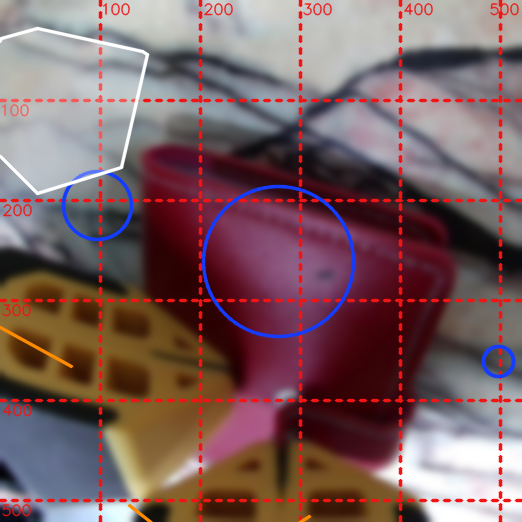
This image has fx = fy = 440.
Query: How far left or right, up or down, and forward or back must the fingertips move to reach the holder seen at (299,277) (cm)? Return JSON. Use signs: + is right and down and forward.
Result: {"right_cm": 0.1, "down_cm": -3.2, "forward_cm": 1.5}
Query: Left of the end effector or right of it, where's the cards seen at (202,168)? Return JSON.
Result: {"estimate": "left"}
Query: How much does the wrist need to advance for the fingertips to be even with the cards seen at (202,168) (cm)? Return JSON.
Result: {"estimate_cm": 3.7}
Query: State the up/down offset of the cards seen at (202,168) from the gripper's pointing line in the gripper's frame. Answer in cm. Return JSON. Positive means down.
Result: {"down_cm": -4.7}
